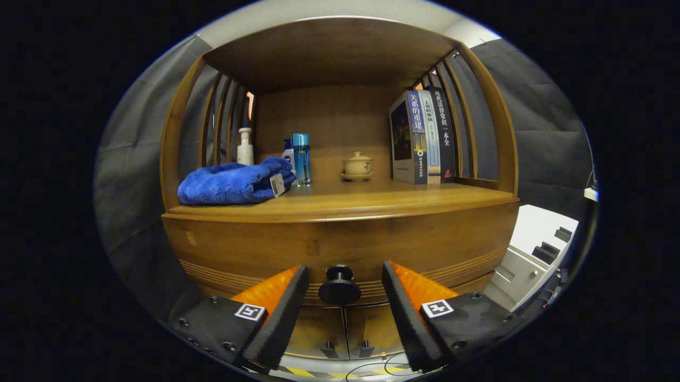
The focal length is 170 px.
For my depth test, please say which of point (475,229) and point (278,80) is the farther object.
Answer: Point (278,80)
Would you say point (433,205) lies more than 8 centimetres from where the camera is?
Answer: Yes
How far off is point (223,286) from whoever took this picture? Spell it out.
Answer: Seventeen centimetres
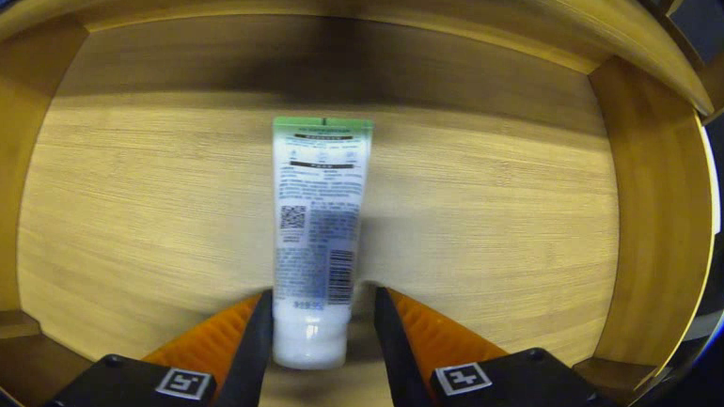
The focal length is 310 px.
For my depth test, please say which of point (581,108) and point (166,350) is the farther object.
Answer: Point (581,108)
Would you say point (196,342) lies more than 20 centimetres from where the camera is?
Answer: No
How far off is point (171,270) from whoever took this picture? Spell it out.
Answer: Sixteen centimetres
